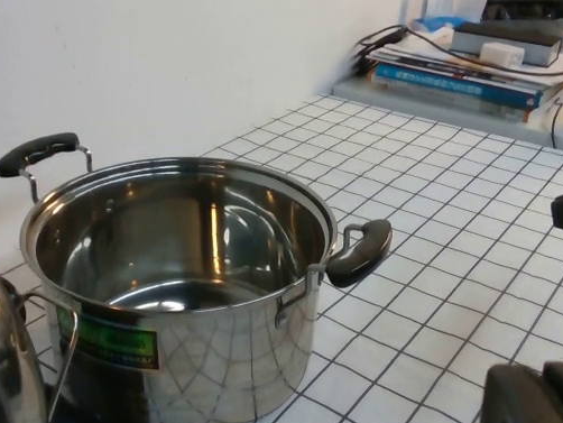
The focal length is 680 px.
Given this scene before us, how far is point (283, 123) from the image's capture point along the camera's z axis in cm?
93.7

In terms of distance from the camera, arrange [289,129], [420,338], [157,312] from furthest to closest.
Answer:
[289,129] > [420,338] > [157,312]

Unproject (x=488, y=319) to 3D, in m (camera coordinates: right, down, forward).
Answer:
(0.177, 0.093, 0.583)

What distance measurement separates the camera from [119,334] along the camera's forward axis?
15.66 inches

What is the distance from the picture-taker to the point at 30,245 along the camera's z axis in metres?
0.448

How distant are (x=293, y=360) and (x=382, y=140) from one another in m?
0.497

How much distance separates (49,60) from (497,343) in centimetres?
46.7

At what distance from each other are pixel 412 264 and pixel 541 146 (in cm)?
36.2

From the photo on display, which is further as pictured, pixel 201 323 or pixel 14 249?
pixel 14 249

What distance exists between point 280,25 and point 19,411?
2.376ft

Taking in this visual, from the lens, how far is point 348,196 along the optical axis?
0.764 metres

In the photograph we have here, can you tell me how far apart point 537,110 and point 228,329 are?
2.356ft

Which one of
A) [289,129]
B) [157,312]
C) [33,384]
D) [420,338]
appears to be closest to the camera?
[33,384]

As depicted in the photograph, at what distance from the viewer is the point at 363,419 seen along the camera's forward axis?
0.476m

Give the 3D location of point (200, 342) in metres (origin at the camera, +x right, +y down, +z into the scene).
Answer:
(-0.049, 0.078, 0.400)

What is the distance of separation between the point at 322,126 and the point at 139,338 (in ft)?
1.929

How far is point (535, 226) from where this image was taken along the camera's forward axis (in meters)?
0.721

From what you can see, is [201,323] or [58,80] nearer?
[201,323]

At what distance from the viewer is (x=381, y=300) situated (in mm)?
599

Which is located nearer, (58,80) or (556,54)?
(58,80)

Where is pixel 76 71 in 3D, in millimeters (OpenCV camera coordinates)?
(-197, -135, 660)

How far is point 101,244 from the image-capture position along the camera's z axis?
0.538m

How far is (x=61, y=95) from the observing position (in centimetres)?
65.4
